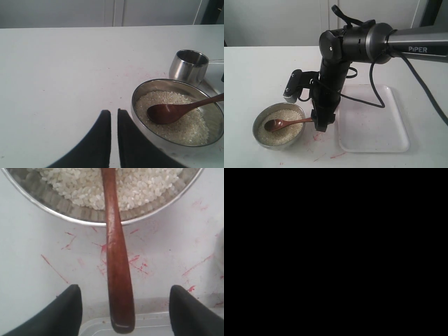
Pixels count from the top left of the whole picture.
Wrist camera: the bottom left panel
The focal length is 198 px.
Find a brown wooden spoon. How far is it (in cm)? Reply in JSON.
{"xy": [117, 260], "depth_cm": 11.5}
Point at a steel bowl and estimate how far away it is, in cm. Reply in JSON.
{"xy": [44, 198], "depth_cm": 12.9}
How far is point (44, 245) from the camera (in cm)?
19.3
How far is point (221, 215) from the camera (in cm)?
19.5
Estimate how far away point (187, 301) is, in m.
0.095
